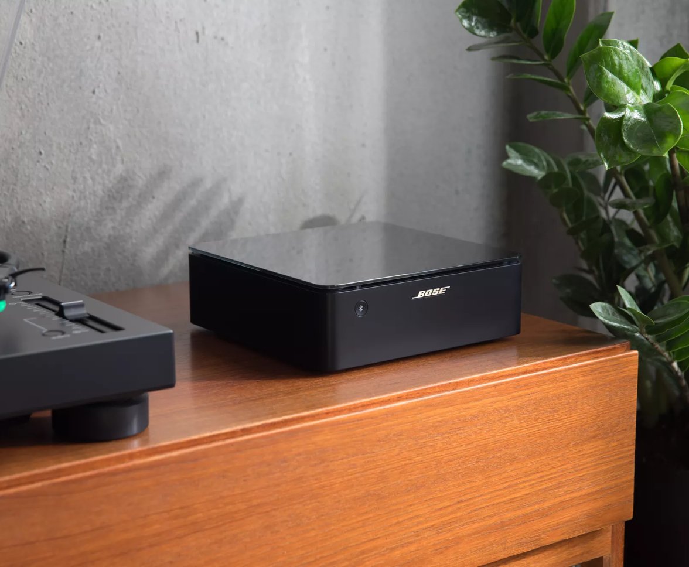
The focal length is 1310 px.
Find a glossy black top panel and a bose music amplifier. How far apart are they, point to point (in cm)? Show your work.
Glossy black top panel: at (352, 255), depth ≈ 117.9 cm
Bose music amplifier: at (354, 294), depth ≈ 107.0 cm
Gap in the image plane ≈ 3.5 cm
Depth gap = 117.9 − 107.0 = 10.9 cm
Straight-line distance = √(gap in the image plane² + depth gap²) = √(3.5² + 10.9²) = 11.4 cm
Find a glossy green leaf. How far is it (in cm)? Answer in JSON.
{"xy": [587, 40], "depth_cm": 126.6}
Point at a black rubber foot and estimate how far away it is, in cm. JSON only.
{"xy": [102, 419], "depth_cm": 93.5}
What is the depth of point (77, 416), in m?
0.93
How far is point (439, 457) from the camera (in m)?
1.06
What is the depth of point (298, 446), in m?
0.99
